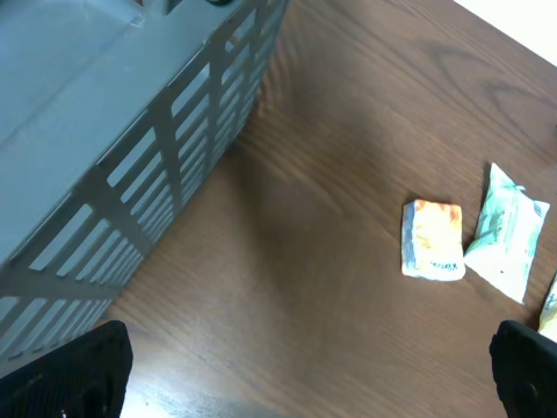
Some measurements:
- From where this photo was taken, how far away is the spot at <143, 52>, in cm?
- 9.0 cm
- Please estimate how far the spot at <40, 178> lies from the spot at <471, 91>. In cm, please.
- 48.2 cm
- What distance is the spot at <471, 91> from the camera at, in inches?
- 17.5 in
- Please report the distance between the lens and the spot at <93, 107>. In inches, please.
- 3.4 in
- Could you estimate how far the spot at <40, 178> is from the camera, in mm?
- 82 mm
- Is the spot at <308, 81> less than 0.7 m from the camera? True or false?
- True
